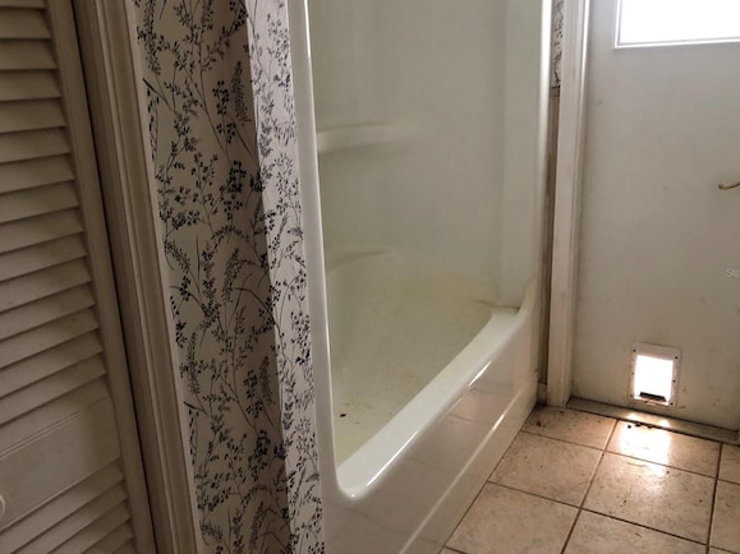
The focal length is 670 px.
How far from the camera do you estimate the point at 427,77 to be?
2.13 m

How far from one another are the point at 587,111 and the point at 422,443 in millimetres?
1190

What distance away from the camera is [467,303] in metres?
2.20

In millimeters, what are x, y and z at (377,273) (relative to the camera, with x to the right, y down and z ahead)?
(26, -11, 2305)

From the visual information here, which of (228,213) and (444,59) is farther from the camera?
(444,59)

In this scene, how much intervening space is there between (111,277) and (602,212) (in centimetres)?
170

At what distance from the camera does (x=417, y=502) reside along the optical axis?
155 centimetres

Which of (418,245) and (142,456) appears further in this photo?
(418,245)

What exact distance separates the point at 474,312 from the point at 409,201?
43cm

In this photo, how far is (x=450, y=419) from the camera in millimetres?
1639

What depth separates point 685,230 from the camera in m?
2.03

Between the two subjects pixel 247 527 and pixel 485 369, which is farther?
pixel 485 369

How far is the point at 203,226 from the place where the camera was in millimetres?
877

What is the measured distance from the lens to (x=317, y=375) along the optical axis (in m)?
1.09

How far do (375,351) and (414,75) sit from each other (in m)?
0.91

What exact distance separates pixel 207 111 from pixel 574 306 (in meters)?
1.69

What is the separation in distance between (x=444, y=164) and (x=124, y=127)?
1.52 metres

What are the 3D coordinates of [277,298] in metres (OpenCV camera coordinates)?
(-0.13, 0.03, 0.96)

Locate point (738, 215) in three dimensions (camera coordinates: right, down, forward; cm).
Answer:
(107, -18, 194)

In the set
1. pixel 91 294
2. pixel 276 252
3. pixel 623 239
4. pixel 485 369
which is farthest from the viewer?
pixel 623 239

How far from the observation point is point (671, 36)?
6.31 ft

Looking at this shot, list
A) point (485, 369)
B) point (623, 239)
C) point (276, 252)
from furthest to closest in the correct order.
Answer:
point (623, 239), point (485, 369), point (276, 252)

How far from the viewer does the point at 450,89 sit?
6.92ft
